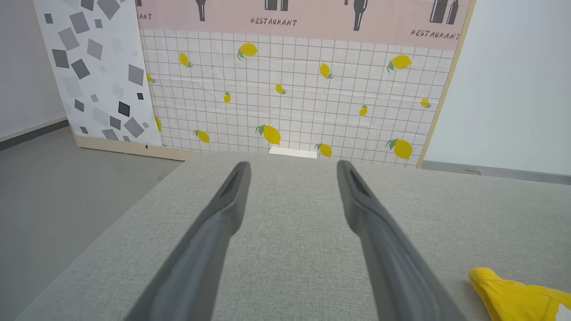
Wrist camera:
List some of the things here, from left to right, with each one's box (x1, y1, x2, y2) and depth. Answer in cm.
white rectangular object: [34, 0, 162, 146], 90.8 cm
white rectangular object: [269, 147, 317, 158], 98.3 cm

